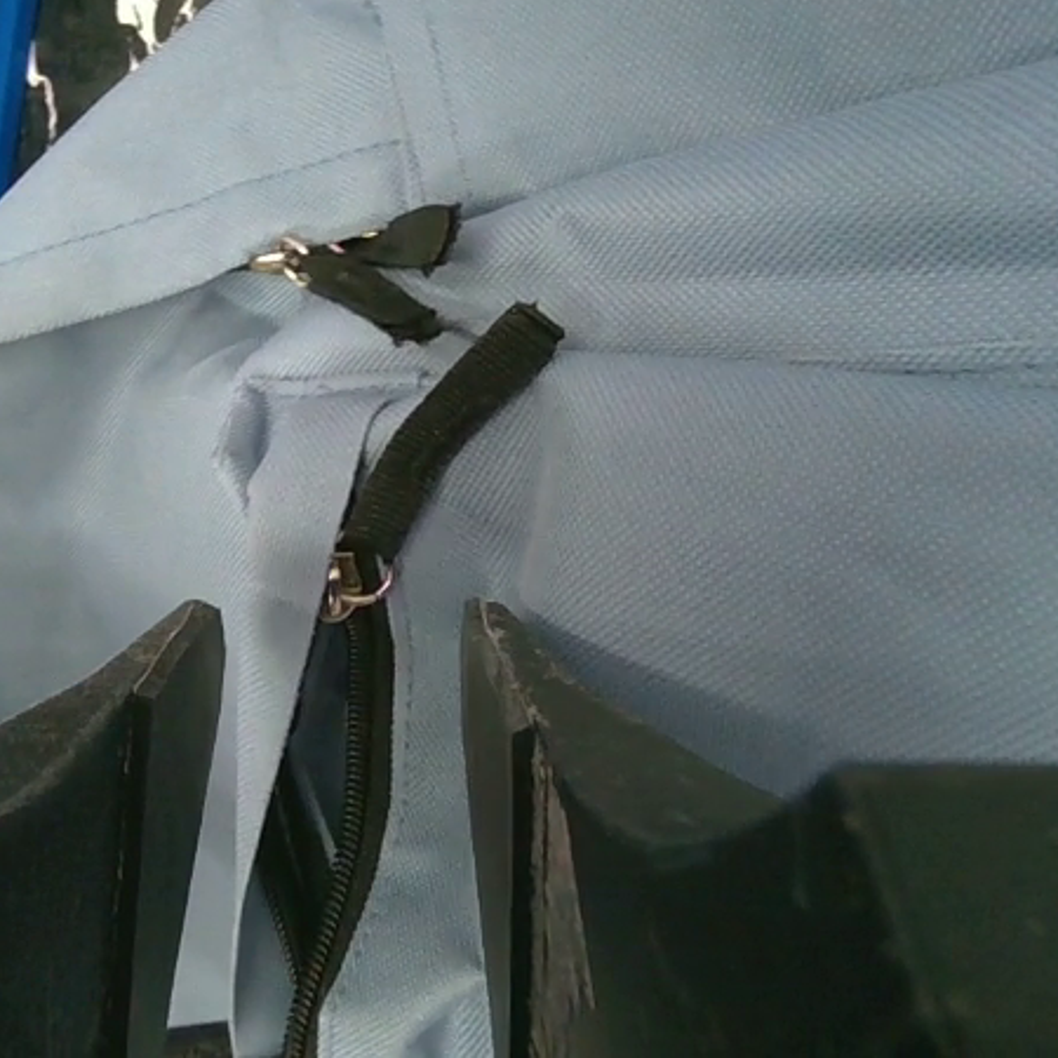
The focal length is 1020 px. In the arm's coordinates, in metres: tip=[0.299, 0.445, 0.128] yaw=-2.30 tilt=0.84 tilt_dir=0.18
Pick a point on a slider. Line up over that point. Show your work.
Slider: at (351, 581)
Where the gripper would land: (410, 584)
Gap right in the image ≈ -0.008 m
Gap up in the image ≈ 0.000 m
Image right, in the arm's axes = (cos(yaw), sin(yaw)) = (cos(-2.30), sin(-2.30)) = (-0.666, -0.746)
Image up, in the arm's axes = (-sin(yaw), cos(yaw)) = (0.746, -0.666)
Move = gap right · image right + gap up · image up = -0.008 · (-0.666, -0.746) + 0.000 · (0.746, -0.666) = (0.005, 0.006) m
Goal = tip + move = (0.299, 0.445) + (0.005, 0.006) = (0.304, 0.451) m
Distance to move = √(0.005² + 0.006²) = 0.008 m
Already lined up (within 0.02 m)? 0.008 < 0.02, so yes
